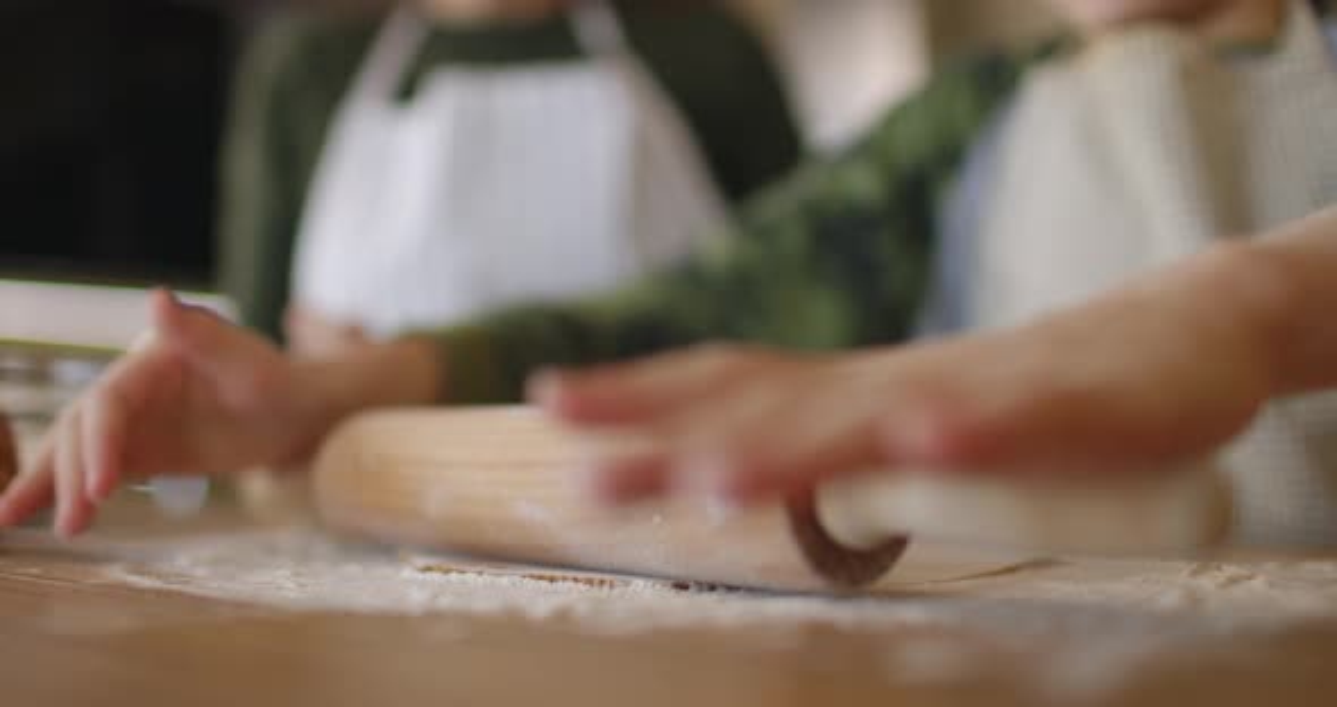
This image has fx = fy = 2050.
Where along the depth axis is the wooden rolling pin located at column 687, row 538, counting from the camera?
It's about 649 mm away.
